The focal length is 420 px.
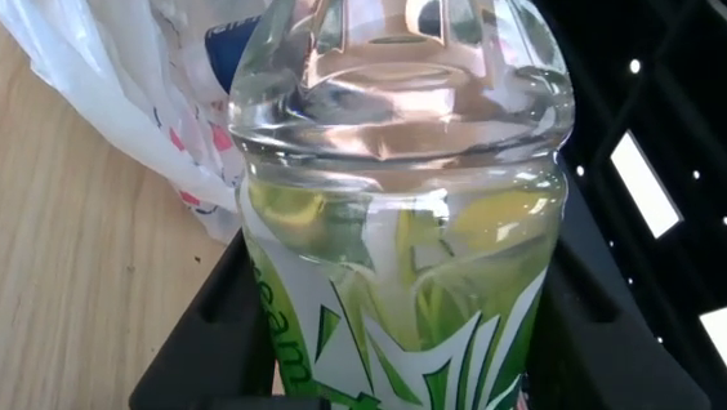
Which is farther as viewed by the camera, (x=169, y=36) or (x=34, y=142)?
(x=169, y=36)

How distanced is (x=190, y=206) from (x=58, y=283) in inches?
4.32

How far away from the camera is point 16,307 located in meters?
0.14

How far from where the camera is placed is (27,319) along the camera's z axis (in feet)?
0.47

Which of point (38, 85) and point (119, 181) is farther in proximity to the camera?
point (119, 181)

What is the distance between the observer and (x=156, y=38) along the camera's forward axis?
0.24m

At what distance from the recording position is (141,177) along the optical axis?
0.757ft

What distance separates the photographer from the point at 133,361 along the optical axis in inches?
7.22

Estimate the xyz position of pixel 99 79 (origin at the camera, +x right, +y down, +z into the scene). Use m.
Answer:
(-0.093, -0.044, 0.148)

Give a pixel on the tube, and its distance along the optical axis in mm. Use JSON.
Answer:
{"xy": [227, 45], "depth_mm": 302}

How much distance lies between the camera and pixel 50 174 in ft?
0.57

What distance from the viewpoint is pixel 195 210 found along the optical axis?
10.57 inches

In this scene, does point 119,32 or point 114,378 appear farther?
point 119,32

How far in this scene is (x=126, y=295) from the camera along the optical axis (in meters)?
0.19

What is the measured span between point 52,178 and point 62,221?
18mm

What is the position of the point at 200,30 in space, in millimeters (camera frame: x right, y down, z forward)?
(-123, -132, 319)

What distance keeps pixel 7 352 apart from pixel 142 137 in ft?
0.28

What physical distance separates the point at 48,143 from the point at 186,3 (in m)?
0.19
